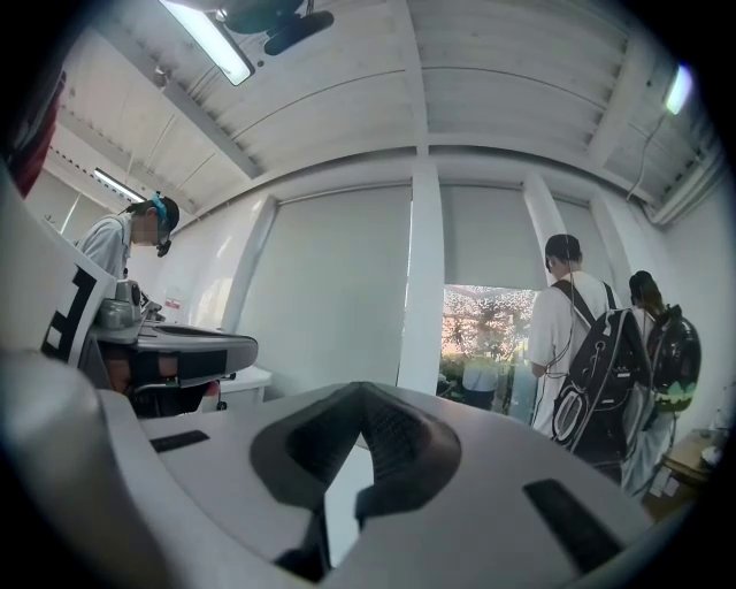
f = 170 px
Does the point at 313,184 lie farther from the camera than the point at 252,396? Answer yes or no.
Yes
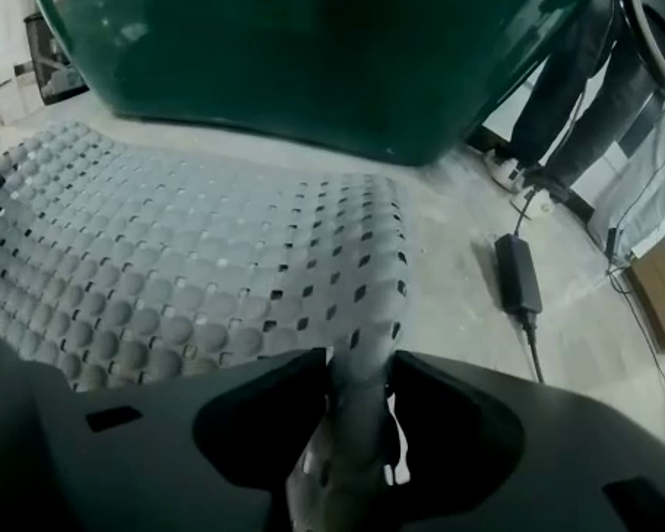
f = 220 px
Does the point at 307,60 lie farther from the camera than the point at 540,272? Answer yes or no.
No
